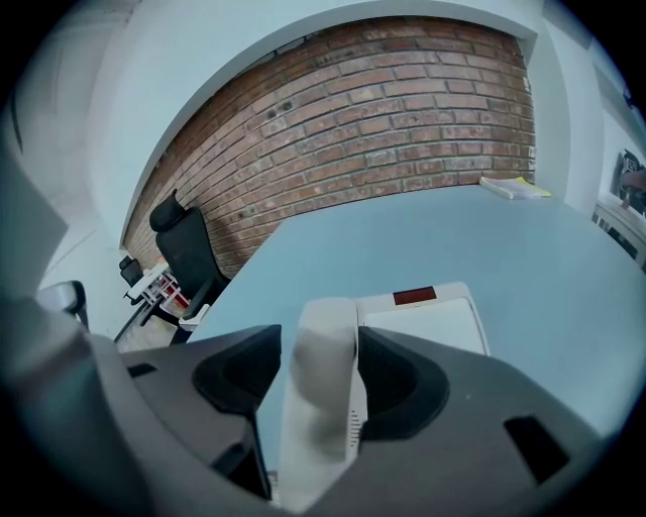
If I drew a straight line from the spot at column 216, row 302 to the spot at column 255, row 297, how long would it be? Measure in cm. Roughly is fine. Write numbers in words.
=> Fourteen centimetres
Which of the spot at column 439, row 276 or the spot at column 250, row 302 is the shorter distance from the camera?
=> The spot at column 439, row 276
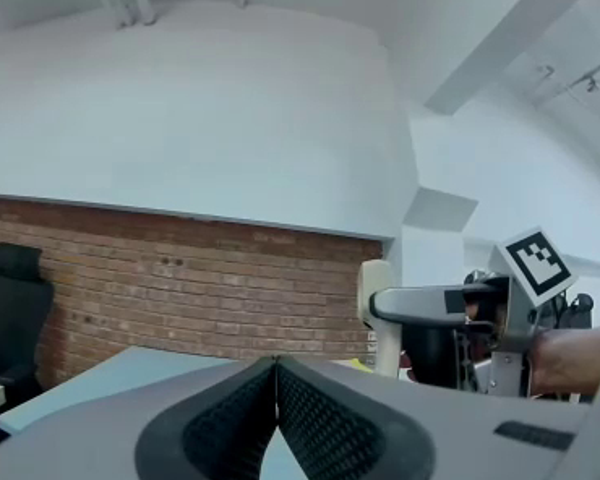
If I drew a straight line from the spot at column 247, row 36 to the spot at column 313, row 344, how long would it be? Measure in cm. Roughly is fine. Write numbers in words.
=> One hundred ninety-three centimetres
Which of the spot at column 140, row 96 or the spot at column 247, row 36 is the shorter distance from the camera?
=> The spot at column 140, row 96
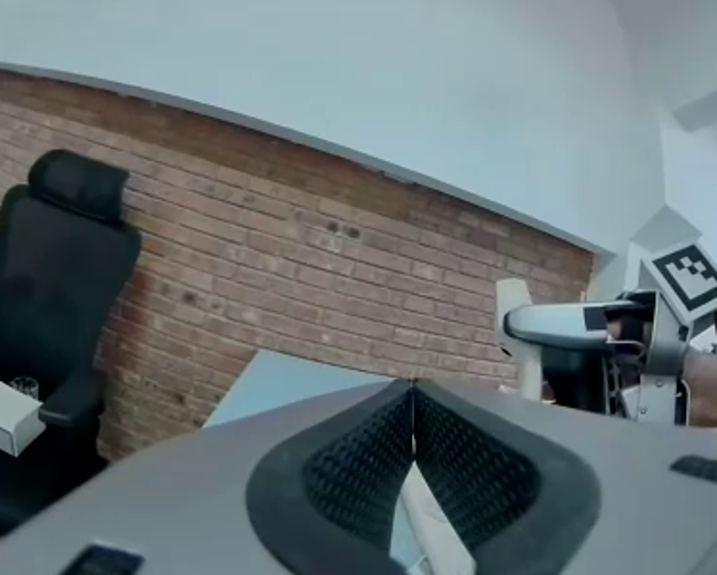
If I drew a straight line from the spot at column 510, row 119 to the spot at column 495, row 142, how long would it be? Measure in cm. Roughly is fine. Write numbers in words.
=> Thirteen centimetres
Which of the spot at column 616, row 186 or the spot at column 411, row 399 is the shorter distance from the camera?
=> The spot at column 411, row 399
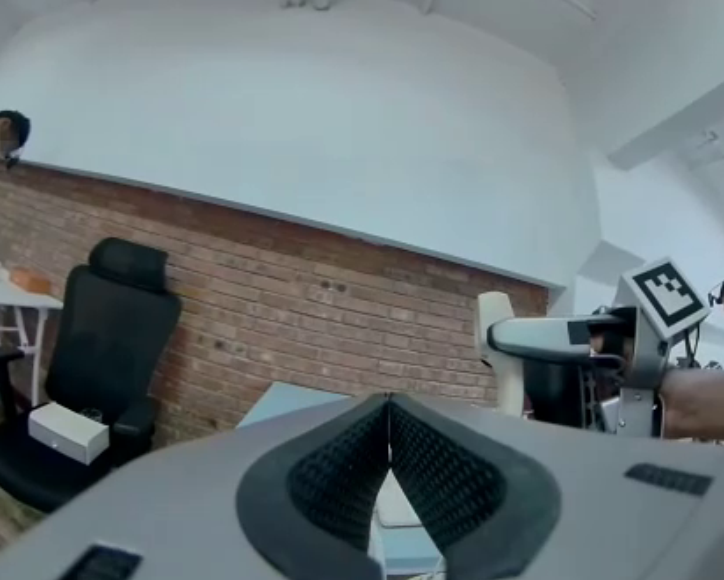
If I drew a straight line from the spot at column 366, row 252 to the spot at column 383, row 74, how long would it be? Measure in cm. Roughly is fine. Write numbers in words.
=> Ninety-five centimetres
